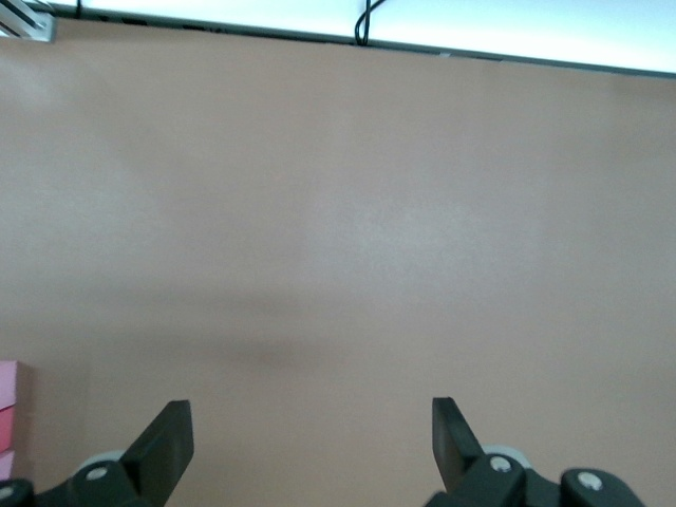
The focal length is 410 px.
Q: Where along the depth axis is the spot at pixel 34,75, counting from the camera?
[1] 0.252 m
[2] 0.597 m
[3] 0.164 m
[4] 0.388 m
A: 2
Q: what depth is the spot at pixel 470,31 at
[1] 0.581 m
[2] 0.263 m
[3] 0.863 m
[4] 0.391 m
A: 1
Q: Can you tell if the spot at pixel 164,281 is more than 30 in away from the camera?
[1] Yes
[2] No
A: 2
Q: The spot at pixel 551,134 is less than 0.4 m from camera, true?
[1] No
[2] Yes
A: 1
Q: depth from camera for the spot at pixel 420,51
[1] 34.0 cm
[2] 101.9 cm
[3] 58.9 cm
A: 3
